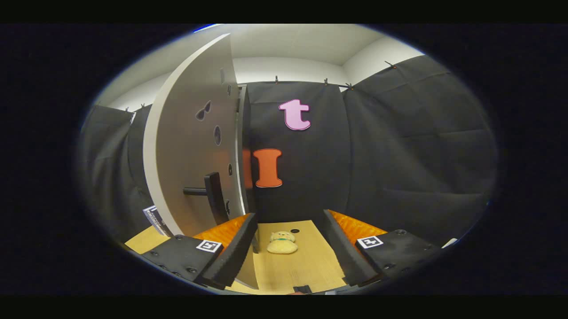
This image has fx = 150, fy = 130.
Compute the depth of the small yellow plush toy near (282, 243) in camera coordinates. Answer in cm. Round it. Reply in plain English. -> Along the camera's viewing axis, the small yellow plush toy near (282, 243) is 64cm out.
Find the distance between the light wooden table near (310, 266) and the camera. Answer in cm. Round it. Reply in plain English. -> By my estimate, the light wooden table near (310, 266) is 50cm from the camera.
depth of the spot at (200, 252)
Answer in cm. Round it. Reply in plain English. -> The spot at (200, 252) appears at a camera distance of 6cm.
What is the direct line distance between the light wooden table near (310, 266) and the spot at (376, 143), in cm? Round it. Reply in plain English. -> As the crow flies, the light wooden table near (310, 266) to the spot at (376, 143) is 91cm.
